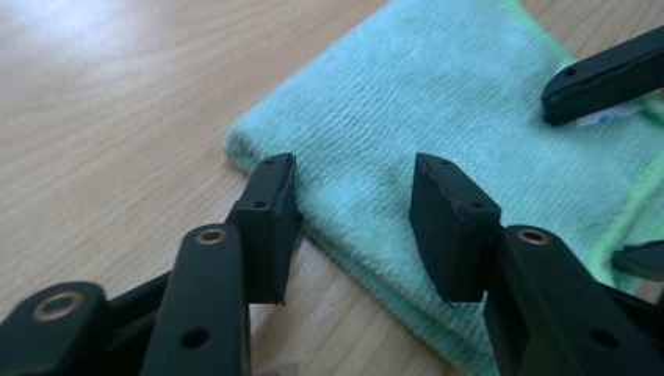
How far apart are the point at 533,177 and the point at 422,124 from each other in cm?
3.9

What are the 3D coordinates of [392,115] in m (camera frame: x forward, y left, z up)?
(0.111, -0.020, 0.024)

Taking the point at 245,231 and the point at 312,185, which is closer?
the point at 245,231

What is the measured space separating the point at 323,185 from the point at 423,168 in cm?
2.9

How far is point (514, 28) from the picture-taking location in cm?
14.3

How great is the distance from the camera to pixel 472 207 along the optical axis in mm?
72

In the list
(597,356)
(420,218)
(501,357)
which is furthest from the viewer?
(420,218)

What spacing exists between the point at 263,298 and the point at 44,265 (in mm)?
75

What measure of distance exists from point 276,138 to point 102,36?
0.10 meters

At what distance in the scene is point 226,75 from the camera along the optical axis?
140 millimetres

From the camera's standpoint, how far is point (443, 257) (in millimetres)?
80

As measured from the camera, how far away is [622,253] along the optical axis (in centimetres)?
8.9

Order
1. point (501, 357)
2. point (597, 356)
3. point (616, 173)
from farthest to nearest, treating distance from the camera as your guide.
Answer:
1. point (616, 173)
2. point (501, 357)
3. point (597, 356)

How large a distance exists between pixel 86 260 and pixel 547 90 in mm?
165

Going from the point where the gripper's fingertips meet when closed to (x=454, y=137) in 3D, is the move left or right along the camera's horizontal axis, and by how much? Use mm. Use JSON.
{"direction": "right", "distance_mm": 36}

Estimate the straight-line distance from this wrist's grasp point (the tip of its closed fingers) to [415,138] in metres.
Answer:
0.03

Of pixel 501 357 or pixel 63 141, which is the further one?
pixel 63 141

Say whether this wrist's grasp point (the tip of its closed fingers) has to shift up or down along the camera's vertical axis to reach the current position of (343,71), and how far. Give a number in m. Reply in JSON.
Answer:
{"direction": "up", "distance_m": 0.035}

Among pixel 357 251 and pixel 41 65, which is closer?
pixel 357 251

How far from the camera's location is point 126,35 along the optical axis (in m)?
0.14

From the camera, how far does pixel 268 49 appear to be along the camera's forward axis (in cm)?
14.8

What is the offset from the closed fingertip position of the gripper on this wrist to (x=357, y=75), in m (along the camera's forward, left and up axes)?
(0.007, -0.004, 0.033)

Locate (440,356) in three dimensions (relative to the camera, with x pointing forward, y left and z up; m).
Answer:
(0.096, -0.031, -0.048)

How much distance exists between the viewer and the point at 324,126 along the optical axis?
10.4 cm

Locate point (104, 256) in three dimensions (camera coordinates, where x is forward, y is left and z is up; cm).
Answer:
(10.4, 7.1, -2.1)

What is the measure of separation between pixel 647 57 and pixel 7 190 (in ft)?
0.69

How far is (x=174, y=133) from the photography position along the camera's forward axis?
126mm
